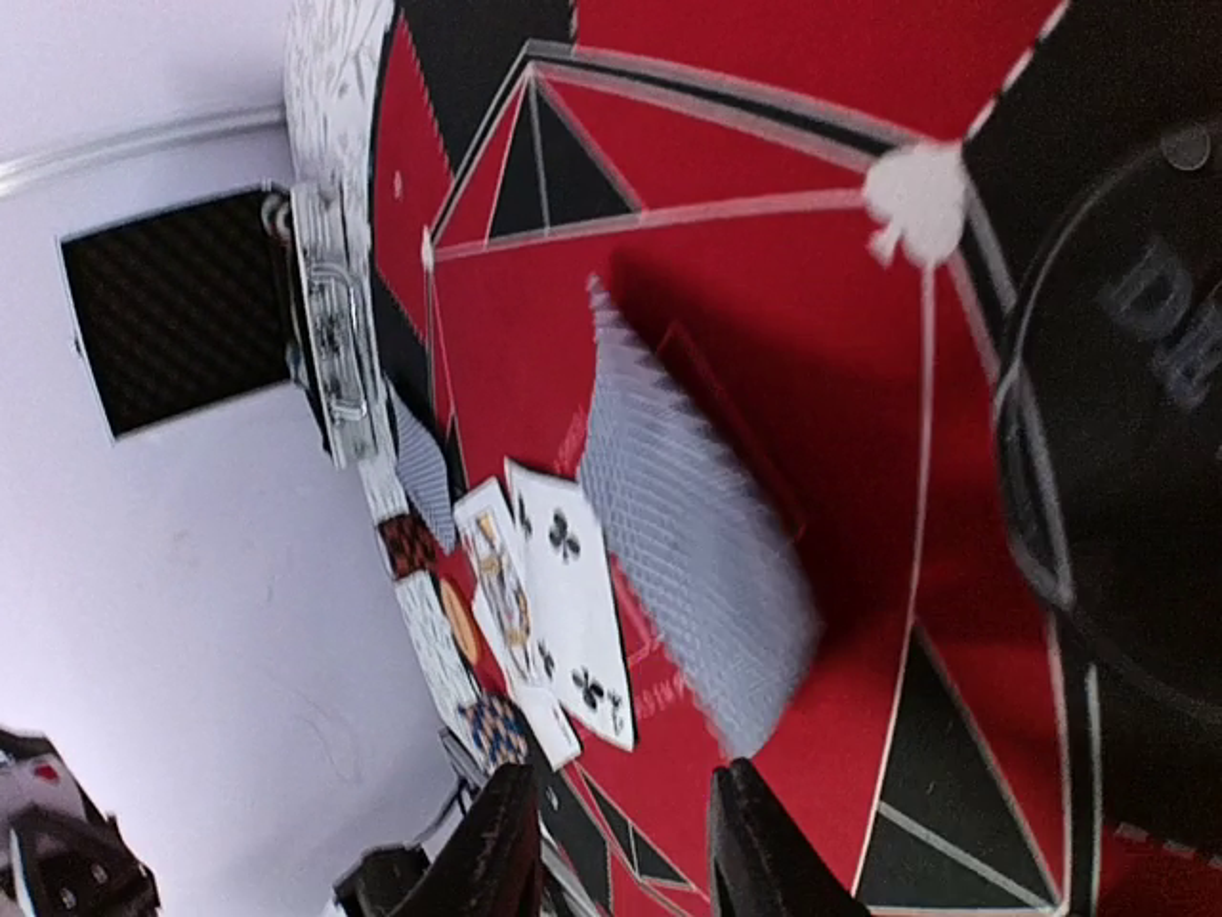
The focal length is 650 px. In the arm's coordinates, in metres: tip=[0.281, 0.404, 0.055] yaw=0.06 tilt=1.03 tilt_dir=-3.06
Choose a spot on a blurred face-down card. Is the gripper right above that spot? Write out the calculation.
Blurred face-down card: at (688, 554)
Where the gripper would land: (788, 694)
Error right in the image ≈ -0.027 m
Error up in the image ≈ 0.018 m
Image right, in the arm's axes = (cos(yaw), sin(yaw)) = (cos(0.06), sin(0.06)) = (0.998, 0.060)
Image up, in the arm's axes = (-sin(yaw), cos(yaw)) = (-0.060, 0.998)
Move = error right * image right + error up * image up = -0.027 * (0.998, 0.060) + 0.018 * (-0.060, 0.998) = (-0.028, 0.016) m
New position = tip + move = (0.281, 0.404) + (-0.028, 0.016) = (0.253, 0.420) m
Distance to move = sqrt((-0.028)^2 + 0.016^2) = 0.032 m
Lined up (within 0.02 m)? 0.032 >= 0.02, so no
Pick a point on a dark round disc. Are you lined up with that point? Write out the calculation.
Dark round disc: at (1127, 383)
Where the gripper would land: (788, 694)
Error right in the image ≈ 0.037 m
Error up in the image ≈ 0.071 m
Image right, in the arm's axes = (cos(yaw), sin(yaw)) = (cos(0.06), sin(0.06)) = (0.998, 0.060)
Image up, in the arm's axes = (-sin(yaw), cos(yaw)) = (-0.060, 0.998)
Move = error right * image right + error up * image up = 0.037 * (0.998, 0.060) + 0.071 * (-0.060, 0.998) = (0.033, 0.073) m
New position = tip + move = (0.281, 0.404) + (0.033, 0.073) = (0.314, 0.477) m
Distance to move = sqrt(0.033^2 + 0.073^2) = 0.080 m
Lined up (within 0.02 m)? 0.080 >= 0.02, so no
